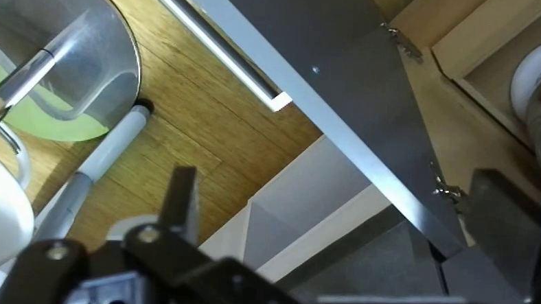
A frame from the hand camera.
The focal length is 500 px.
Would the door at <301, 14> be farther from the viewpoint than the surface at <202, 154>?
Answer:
Nope
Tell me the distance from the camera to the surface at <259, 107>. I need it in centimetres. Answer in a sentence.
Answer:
I'd say 123.6 centimeters.
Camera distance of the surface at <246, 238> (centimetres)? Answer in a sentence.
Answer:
The camera is 108.6 centimeters from the surface at <246, 238>.
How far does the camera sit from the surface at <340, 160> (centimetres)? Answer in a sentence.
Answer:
That's 107.6 centimeters.
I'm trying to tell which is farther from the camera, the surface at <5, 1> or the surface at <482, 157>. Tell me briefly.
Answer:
Farther: the surface at <5, 1>
